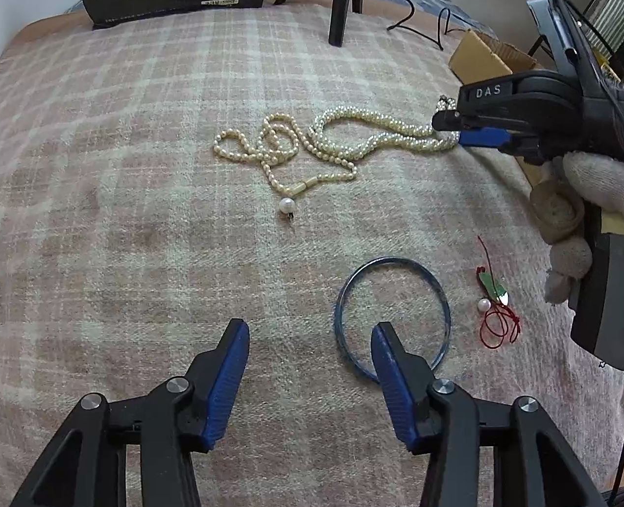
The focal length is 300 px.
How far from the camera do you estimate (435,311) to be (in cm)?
16.0

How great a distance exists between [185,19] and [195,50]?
9.3 centimetres

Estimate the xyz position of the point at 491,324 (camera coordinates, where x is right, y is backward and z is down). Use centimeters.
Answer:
(11.4, -16.4, 4.5)

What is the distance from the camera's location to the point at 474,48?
24.5 cm

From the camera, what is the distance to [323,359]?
140 mm

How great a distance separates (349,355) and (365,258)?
54 millimetres

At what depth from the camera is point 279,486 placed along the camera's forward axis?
111mm

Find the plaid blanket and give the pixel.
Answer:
(110, 186)

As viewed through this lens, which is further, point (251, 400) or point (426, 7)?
point (426, 7)

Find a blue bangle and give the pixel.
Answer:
(446,314)

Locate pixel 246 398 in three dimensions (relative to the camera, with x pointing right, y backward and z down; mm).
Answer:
(-30, -125, 67)

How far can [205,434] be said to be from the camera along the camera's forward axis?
0.207ft

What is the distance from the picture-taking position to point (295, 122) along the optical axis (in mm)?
197

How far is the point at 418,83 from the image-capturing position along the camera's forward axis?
0.854ft

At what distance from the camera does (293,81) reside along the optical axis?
0.220 metres

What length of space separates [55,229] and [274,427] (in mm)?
166

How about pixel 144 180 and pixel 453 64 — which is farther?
pixel 453 64

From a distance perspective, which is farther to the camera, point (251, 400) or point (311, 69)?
point (311, 69)

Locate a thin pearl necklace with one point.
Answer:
[276, 147]

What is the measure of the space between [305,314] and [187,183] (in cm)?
10.0
